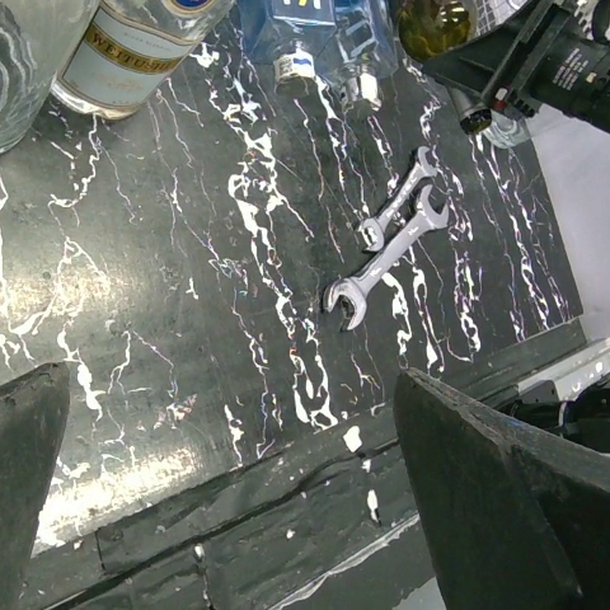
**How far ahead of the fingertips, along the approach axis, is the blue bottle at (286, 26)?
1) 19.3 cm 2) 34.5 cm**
2

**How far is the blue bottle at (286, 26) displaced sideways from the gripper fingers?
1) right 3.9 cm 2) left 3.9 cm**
1

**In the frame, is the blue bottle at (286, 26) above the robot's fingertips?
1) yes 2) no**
1

